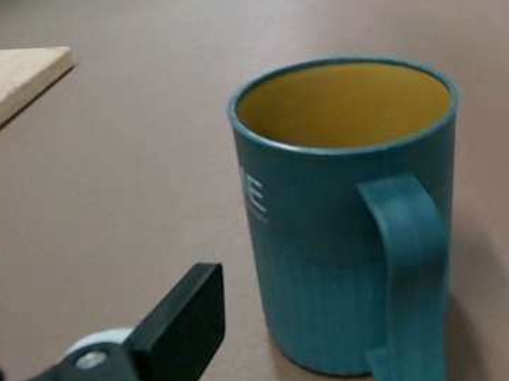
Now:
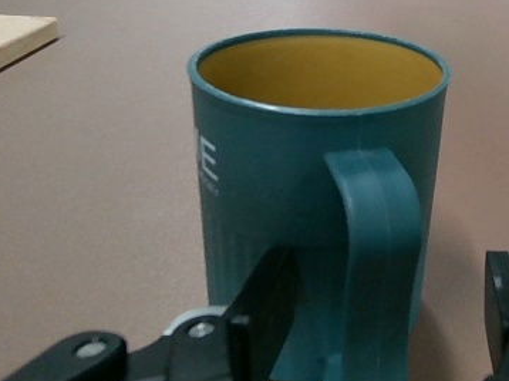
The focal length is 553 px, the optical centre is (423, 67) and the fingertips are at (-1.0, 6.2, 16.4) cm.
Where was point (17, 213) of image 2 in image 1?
[79, 243]
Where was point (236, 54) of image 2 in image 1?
[266, 91]
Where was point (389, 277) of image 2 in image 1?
[422, 284]
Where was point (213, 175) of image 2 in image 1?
[261, 207]
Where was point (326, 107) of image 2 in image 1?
[354, 143]
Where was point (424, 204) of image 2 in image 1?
[445, 216]
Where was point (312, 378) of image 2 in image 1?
[362, 369]
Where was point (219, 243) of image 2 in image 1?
[272, 264]
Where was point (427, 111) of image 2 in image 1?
[441, 135]
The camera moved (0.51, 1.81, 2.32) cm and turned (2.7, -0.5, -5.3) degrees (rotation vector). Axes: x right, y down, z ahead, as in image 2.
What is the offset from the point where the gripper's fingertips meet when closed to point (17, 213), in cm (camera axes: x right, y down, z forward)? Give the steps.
Match in image 1: (79, 243)
Lens distortion: small
Corrected for the turn = (79, 243) rotated by (-2.7, 0.5, 5.3) degrees = (65, 238)
Disparity in x = 65 - 17 = 48 px
Pixels from centre = 65 - 423 = -358 px
Depth = (focal length · move right - pixels from centre · move ahead) / disparity = (553 · 0.51 - (-358) · 2.32) / 48 = (282.03 - (-830.56)) / 48 = 1112.59 / 48 = 23.2 cm
Right of the camera ≈ -17.3 cm
Down from the camera ≈ 6.2 cm
Offset = (right, down, depth) - fingertips = (-17.3, 6.2, 23.2) - (-1.0, 6.2, 16.4) = (-16.3, 0.0, 6.8) cm
Between the fingers? no
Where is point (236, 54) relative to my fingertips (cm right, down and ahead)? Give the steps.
Match in image 1: (266, 91)
Lens distortion: small
Corrected for the turn = (266, 91) rotated by (-2.7, 0.5, 5.3) degrees = (268, 103)
Disparity in y = 103 - 54 = 49 px
Pixels from centre = 103 - 67 = 36 px
Depth = (focal length · move down - pixels from centre · move ahead) / disparity = (553 · 1.81 - 36 · 2.32) / 49 = (1000.93 - 83.52) / 49 = 917.41 / 49 = 18.7 cm
Right of the camera = (x - centre x) · depth / focal length = (236 - 423) · 18.7 / 553 = -6.3 cm
Down from the camera = (y - centre y) · depth / focal length = (54 - 67) · 18.7 / 553 = -0.4 cm
Offset = (right, down, depth) - fingertips = (-6.3, -0.4, 18.7) - (-1.0, 6.2, 16.4) = (-5.3, -6.6, 2.3) cm
Between the fingers? no
